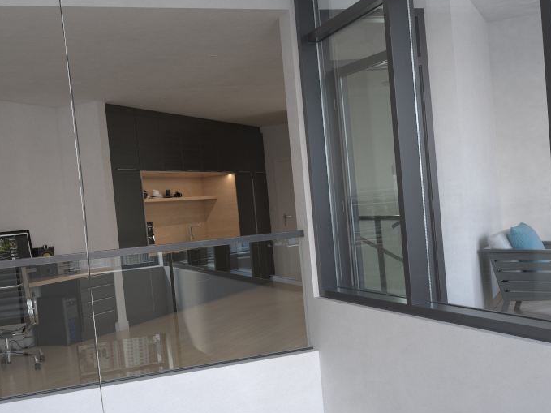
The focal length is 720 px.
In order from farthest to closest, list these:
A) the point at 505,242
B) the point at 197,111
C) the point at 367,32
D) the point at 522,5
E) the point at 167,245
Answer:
the point at 197,111, the point at 167,245, the point at 367,32, the point at 505,242, the point at 522,5

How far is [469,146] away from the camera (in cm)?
371

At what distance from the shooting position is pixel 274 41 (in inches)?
247

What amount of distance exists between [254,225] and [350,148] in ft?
23.4

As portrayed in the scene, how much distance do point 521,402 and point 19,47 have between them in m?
4.48

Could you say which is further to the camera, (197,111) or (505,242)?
(197,111)

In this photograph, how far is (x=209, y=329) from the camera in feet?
16.7

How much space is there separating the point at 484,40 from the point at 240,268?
2423mm

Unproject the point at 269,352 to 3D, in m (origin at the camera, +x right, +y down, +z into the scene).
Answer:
(-0.05, 1.08, 5.25)

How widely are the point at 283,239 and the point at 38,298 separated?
5.82 feet

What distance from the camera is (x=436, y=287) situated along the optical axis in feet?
13.4

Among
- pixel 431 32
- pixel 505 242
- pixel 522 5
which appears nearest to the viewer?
pixel 522 5

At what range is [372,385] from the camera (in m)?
4.54

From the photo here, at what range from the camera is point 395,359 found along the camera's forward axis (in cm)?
424

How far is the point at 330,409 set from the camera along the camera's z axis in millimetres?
5169

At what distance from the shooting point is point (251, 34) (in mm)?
5933

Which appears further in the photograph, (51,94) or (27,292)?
(51,94)

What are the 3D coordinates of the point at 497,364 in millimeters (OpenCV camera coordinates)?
(1041, 744, 3354)

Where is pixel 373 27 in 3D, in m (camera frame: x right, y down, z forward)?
(0.61, -1.10, 4.52)

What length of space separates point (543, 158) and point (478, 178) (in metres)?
0.47

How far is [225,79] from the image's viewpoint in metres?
7.84

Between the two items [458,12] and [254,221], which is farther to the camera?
[254,221]

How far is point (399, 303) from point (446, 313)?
0.48 metres
